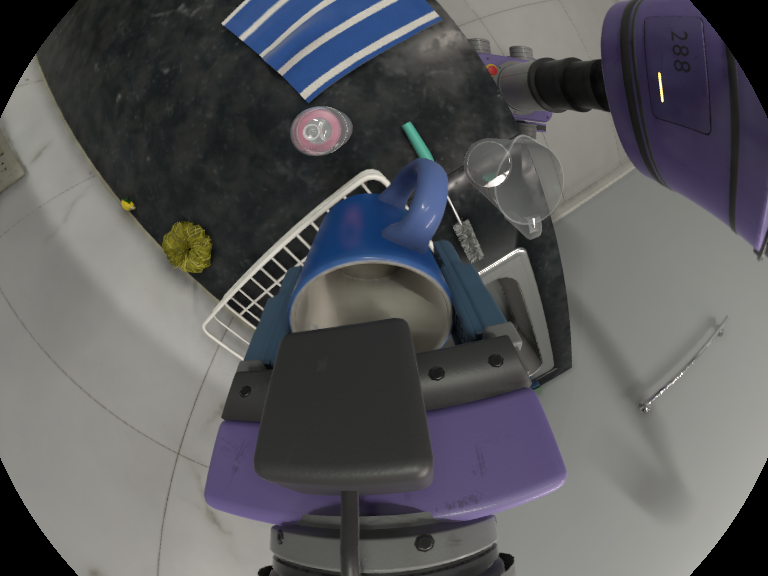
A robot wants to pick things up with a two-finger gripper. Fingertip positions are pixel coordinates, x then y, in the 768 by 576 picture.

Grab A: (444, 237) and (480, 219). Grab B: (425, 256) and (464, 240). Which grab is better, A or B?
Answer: A

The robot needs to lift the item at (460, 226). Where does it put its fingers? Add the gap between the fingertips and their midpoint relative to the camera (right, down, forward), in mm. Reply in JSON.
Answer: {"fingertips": [[452, 239], [477, 226]], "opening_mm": 46, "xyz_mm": [128, -86, 379]}

